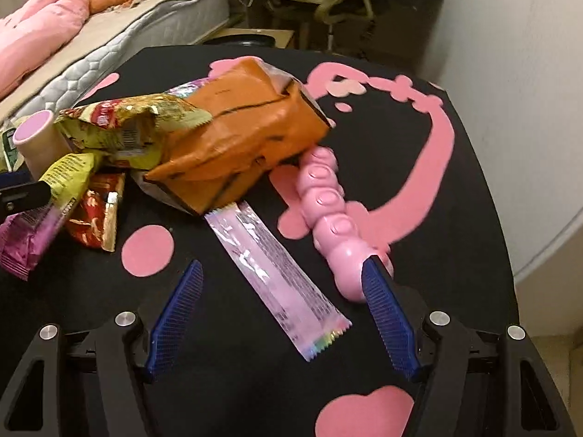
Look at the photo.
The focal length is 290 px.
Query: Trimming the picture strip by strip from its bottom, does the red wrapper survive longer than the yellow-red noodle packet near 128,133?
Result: no
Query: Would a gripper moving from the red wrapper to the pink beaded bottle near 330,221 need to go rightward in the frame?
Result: yes
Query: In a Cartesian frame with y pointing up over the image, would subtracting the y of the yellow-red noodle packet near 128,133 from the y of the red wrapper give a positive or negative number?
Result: negative
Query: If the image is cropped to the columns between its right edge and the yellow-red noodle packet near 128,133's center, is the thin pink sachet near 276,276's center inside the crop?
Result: yes
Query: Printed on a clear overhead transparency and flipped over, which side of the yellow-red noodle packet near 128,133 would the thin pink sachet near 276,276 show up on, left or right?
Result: left
